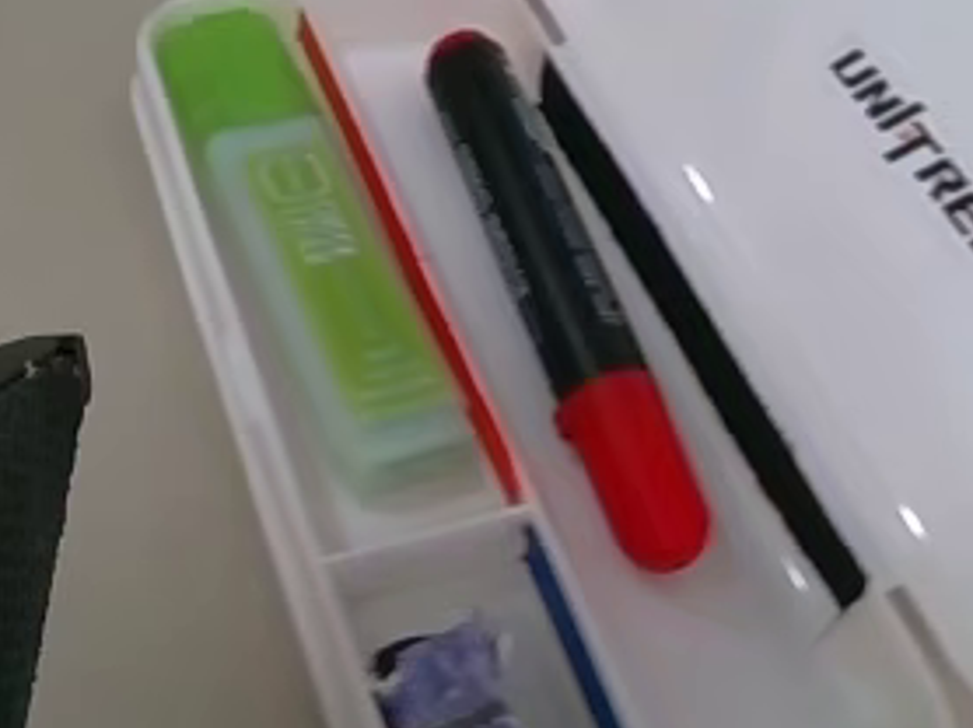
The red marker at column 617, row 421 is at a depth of 23.9 cm.
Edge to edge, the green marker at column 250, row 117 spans 2.4 cm.
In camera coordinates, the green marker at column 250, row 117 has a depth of 27.4 cm.
